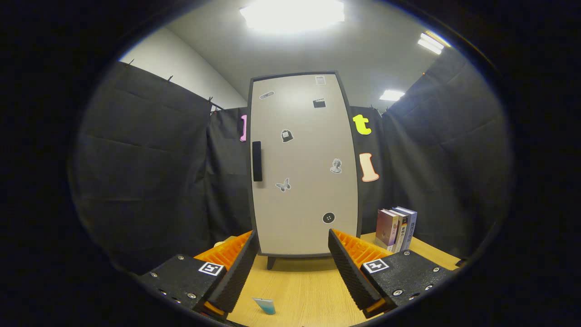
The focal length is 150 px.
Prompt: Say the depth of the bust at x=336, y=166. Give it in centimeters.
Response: It's about 47.8 centimeters away.

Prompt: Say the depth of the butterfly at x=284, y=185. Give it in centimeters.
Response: It's about 47.7 centimeters away.

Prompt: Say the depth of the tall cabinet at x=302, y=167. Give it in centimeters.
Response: It's about 48.0 centimeters away.

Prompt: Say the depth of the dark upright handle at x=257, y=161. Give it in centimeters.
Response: It's about 45.5 centimeters away.

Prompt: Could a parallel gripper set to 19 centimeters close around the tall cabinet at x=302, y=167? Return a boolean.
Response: False

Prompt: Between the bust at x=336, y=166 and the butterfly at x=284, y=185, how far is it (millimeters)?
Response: Just about 186 millimeters.

